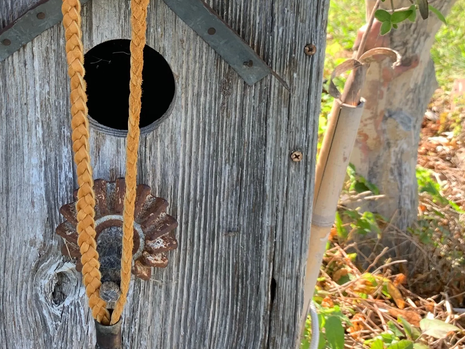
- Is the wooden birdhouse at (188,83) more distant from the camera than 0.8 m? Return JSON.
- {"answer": false}
